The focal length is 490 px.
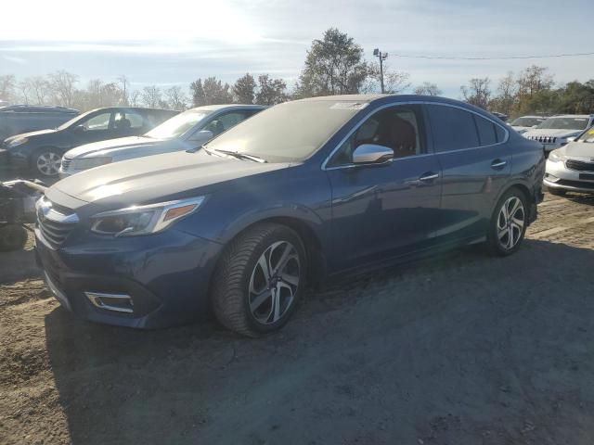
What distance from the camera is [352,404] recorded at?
8.61 ft

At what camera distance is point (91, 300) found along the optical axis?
288cm

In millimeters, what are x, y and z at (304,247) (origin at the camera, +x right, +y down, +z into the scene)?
(57, 186, 3533)

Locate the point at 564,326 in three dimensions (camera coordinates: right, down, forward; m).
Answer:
(1.98, 0.77, 3.58)

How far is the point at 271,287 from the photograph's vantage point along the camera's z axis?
331 cm

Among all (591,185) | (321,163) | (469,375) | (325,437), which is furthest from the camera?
(591,185)

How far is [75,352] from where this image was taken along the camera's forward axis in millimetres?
3088

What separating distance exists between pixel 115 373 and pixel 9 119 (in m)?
13.7

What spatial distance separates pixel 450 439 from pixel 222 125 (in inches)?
256

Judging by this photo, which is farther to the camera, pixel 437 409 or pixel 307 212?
pixel 307 212

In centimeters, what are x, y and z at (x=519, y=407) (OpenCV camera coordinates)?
(120, 100, 261)

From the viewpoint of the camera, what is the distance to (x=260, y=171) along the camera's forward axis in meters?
3.37

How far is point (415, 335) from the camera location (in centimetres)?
343

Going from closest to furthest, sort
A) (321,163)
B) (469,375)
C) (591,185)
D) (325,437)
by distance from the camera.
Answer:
1. (325,437)
2. (469,375)
3. (321,163)
4. (591,185)

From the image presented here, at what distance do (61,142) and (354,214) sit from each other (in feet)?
29.6

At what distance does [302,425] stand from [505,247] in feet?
11.7

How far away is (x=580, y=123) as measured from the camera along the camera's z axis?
16703mm

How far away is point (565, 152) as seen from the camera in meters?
8.95

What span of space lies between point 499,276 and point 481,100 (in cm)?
6059

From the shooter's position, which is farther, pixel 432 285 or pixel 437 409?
pixel 432 285

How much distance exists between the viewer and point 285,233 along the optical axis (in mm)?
3289

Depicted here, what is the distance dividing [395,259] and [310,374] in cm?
149
